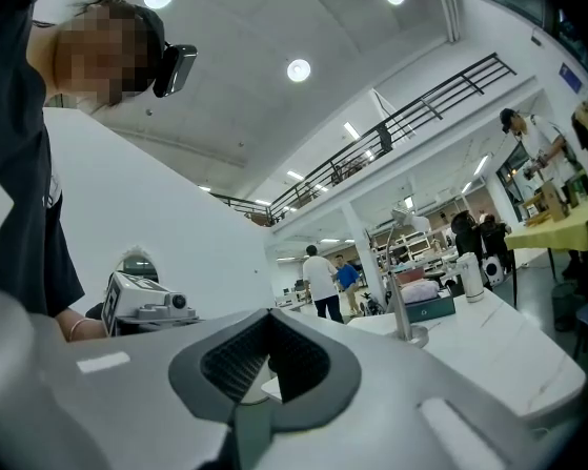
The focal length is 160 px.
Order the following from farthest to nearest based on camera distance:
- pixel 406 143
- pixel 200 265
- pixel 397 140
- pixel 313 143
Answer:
pixel 313 143 → pixel 397 140 → pixel 406 143 → pixel 200 265

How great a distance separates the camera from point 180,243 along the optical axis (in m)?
1.514

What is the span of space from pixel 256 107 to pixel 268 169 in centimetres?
207.1

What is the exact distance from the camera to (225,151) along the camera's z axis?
16.116 feet

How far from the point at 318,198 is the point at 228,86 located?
3.770 meters

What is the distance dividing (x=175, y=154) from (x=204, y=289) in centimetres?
532.5

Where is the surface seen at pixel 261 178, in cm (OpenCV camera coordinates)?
(-116.8, -208.9, 554.0)

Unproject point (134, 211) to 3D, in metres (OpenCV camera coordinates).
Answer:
(-1.671, -0.241, 1.183)

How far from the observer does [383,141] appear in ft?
9.675

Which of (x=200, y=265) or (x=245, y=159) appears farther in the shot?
(x=245, y=159)

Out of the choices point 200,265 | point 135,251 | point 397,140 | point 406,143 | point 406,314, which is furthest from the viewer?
point 397,140

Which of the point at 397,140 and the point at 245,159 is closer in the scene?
the point at 397,140

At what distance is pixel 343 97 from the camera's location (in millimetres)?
3319

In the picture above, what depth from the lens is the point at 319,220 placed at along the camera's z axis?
408.8 cm

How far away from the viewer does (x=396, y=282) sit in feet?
1.560

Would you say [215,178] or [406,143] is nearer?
[406,143]

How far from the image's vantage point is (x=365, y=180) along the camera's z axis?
3.024 meters

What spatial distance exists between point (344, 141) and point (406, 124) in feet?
9.831

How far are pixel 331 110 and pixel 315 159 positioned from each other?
7.746 ft

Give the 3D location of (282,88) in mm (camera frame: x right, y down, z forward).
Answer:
(-192, -3927, 3362)

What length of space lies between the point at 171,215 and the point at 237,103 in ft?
13.061

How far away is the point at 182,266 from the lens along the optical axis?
1.453 meters

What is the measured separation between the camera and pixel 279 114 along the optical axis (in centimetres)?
405.3
